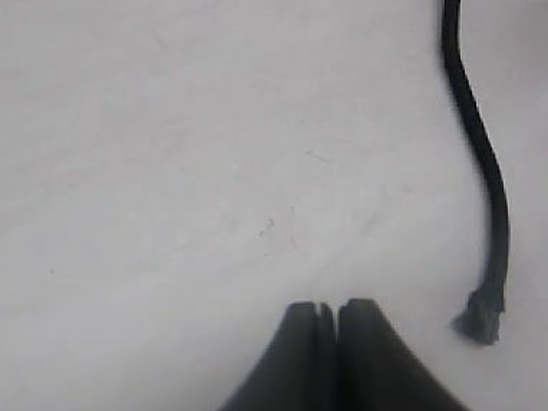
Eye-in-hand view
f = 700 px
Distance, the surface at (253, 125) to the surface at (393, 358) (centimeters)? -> approximately 19.2 cm
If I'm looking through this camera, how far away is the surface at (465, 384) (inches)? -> approximately 10.4 in
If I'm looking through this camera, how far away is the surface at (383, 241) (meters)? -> approximately 0.272 m
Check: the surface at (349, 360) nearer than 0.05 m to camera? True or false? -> false
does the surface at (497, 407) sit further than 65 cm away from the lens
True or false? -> false
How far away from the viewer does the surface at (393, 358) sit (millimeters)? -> approximately 94 mm
